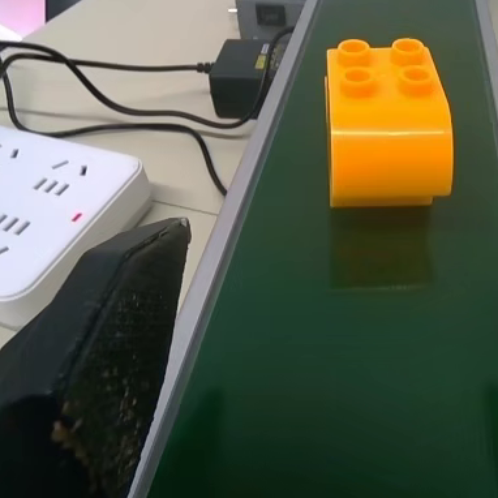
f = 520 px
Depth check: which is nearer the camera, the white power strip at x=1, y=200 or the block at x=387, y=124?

The block.

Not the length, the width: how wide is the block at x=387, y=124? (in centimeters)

3.2 centimeters.

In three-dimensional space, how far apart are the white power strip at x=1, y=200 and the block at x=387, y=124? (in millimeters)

204 millimeters.

